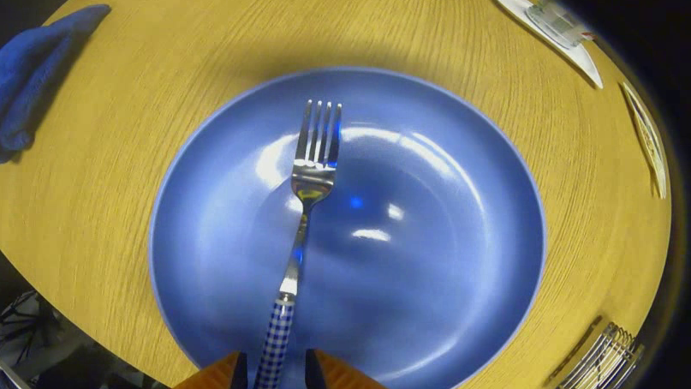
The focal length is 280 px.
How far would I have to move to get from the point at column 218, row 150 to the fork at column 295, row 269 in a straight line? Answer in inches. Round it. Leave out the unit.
3
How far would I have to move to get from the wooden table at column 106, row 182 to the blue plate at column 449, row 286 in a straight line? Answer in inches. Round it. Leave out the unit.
9
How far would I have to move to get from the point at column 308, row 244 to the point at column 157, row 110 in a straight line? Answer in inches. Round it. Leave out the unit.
5
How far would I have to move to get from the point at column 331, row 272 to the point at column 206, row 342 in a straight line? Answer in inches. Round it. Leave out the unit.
3
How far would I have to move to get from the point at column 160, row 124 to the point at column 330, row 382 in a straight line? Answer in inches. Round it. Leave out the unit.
7
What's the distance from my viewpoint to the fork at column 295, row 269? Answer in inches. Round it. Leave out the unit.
5
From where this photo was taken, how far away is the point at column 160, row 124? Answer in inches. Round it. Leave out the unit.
5
